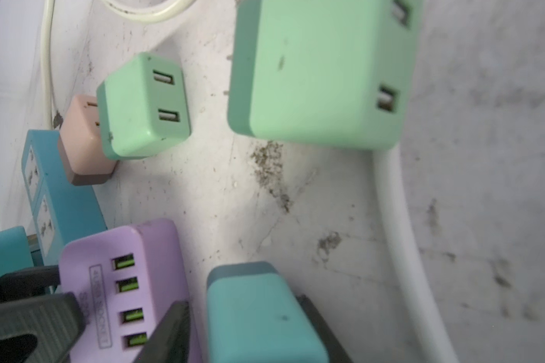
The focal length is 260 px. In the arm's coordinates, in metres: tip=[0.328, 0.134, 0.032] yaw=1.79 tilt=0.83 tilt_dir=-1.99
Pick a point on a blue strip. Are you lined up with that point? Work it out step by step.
Blue strip: at (61, 200)
Spot straight below the gripper: (266, 292)
Gap right in the picture ≈ -0.158 m
Gap up in the picture ≈ 0.025 m
Picture right, in the arm's axes = (cos(yaw), sin(yaw)) = (cos(1.79), sin(1.79)) = (-0.217, 0.976)
Picture up, in the arm's axes = (-sin(yaw), cos(yaw)) = (-0.976, -0.217)
Move = gap right × picture right + gap up × picture up = -0.158 × (-0.217, 0.976) + 0.025 × (-0.976, -0.217) = (0.010, -0.160) m
Target = tip + move = (0.328, 0.134) + (0.010, -0.160) = (0.338, -0.026) m
Length of the move = √(0.010² + (-0.160)²) = 0.160 m
Lined up (within 0.02 m)? 0.160 ≥ 0.02, so no
